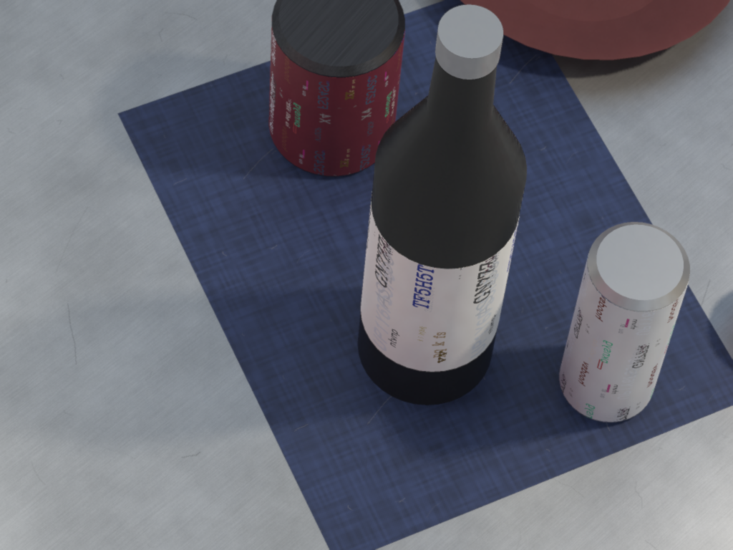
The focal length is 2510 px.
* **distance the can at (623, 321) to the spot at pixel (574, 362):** 0.07 m
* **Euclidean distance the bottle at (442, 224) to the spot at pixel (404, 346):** 0.13 m
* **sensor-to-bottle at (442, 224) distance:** 1.23 m
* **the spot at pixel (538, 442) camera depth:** 1.38 m
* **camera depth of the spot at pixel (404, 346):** 1.34 m
